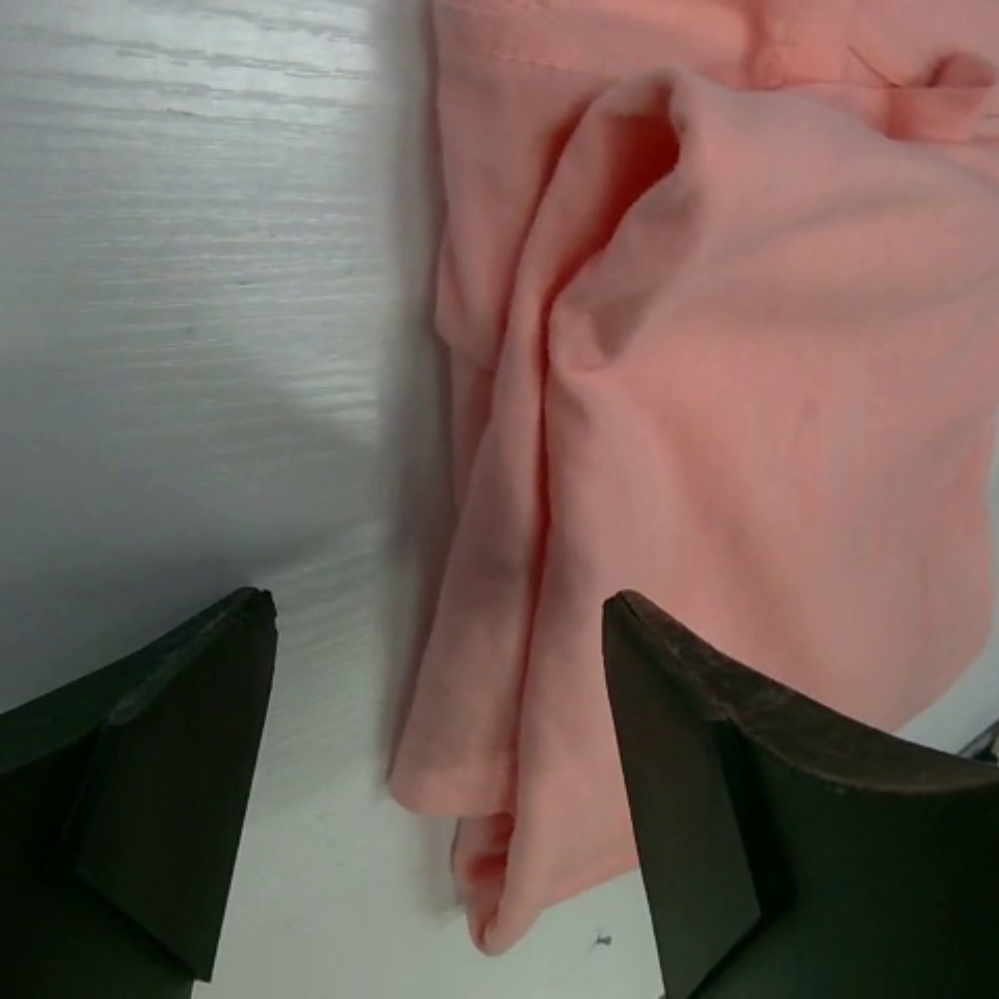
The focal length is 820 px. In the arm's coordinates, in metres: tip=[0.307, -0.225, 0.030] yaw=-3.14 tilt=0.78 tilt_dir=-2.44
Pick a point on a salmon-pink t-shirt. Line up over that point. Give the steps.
Salmon-pink t-shirt: at (764, 240)
Spot straight below the gripper: (385, 561)
Offset right in the picture ≈ 0.055 m
Offset up in the picture ≈ 0.061 m
Picture right, in the arm's axes = (cos(yaw), sin(yaw)) = (cos(-3.14), sin(-3.14)) = (-1.000, -0.002)
Picture up, in the arm's axes = (-sin(yaw), cos(yaw)) = (0.002, -1.000)
Move = offset right · picture right + offset up · picture up = 0.055 · (-1.000, -0.002) + 0.061 · (0.002, -1.000) = (-0.055, -0.061) m
Target = tip + move = (0.307, -0.225) + (-0.055, -0.061) = (0.252, -0.286) m
Distance to move = √((-0.055)² + (-0.061)²) = 0.082 m
Lined up to begin with (within 0.02 m)? 0.082 ≥ 0.02, so no
